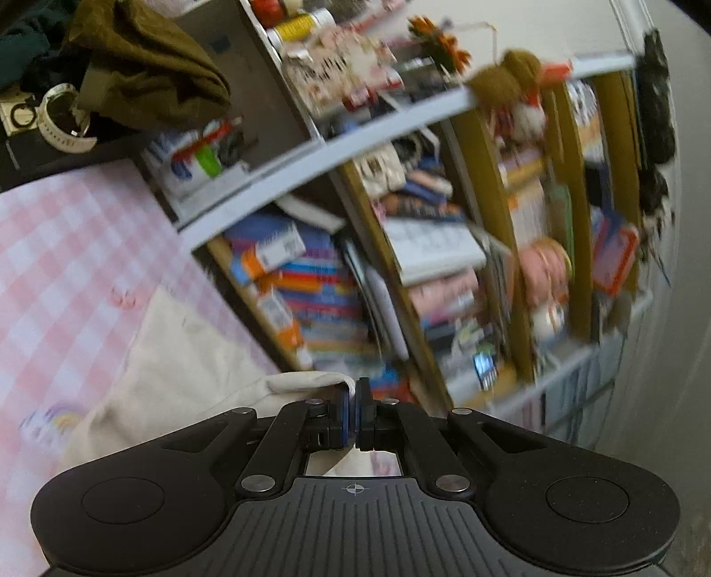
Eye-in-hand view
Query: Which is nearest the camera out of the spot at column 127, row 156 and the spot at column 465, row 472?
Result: The spot at column 465, row 472
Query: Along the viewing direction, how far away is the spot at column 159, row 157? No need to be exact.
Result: 49 centimeters
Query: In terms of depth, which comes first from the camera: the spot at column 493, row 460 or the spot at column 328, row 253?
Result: The spot at column 493, row 460
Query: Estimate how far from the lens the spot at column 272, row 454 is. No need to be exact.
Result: 7 centimeters
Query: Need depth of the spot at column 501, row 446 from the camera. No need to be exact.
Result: 8 centimeters
